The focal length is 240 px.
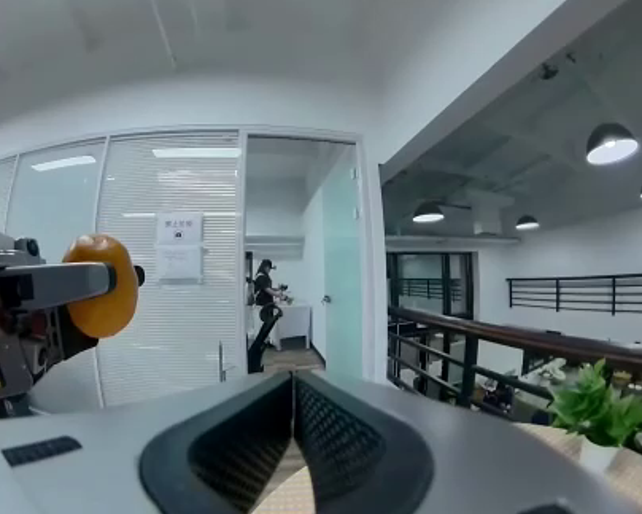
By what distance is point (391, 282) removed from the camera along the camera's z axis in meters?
6.253

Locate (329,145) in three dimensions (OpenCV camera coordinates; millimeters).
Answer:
(99, -1089, 2230)

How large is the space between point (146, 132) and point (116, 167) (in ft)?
1.167

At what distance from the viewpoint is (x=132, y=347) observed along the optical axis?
4.301ft

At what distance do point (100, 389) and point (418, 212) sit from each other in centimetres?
454.5

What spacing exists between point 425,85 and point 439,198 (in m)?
3.693

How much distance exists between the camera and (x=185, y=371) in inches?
54.94

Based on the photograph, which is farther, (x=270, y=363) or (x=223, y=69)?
(x=270, y=363)

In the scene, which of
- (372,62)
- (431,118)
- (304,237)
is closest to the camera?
(431,118)

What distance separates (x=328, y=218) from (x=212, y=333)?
64.78 inches

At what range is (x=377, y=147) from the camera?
6.178ft

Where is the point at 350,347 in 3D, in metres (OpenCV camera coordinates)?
(0.256, 0.763, 1.957)

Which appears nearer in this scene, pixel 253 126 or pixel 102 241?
pixel 102 241

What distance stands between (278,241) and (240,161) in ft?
9.183

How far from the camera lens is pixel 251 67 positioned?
66.03 inches

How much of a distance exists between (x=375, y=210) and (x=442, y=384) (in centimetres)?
128.7

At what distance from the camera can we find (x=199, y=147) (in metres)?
1.545

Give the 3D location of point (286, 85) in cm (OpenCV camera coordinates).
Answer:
(-25.8, -144.1, 173.9)

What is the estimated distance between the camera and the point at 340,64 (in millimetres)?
1880

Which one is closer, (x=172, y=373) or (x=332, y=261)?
(x=172, y=373)

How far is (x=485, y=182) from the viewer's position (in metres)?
4.708

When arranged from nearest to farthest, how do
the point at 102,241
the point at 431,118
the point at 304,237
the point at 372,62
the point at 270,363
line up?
the point at 102,241, the point at 431,118, the point at 372,62, the point at 270,363, the point at 304,237

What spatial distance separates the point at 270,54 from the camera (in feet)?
5.659
